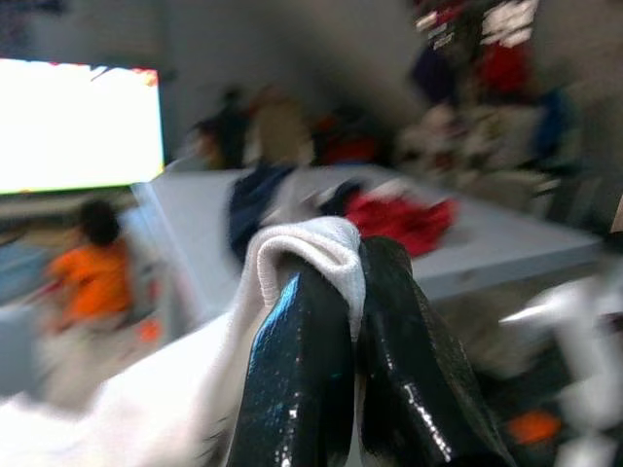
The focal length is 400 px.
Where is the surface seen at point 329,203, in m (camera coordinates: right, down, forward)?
(0.032, -0.060, 0.798)

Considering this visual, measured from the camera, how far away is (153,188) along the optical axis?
922 millimetres

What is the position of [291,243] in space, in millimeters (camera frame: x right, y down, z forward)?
(-5, 2, 83)

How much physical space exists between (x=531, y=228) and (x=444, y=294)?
0.43 meters

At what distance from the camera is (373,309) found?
0.217ft

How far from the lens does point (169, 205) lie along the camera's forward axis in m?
0.84

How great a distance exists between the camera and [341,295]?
2.82 inches

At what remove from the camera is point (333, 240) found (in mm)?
82

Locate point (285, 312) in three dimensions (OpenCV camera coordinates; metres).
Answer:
(-0.005, 0.013, 0.066)

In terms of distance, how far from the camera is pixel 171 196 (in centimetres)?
88.5

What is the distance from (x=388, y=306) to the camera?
6.6 centimetres

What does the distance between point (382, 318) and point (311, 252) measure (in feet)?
0.07

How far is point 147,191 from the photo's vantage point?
0.92m

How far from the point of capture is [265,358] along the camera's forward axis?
6.2 cm
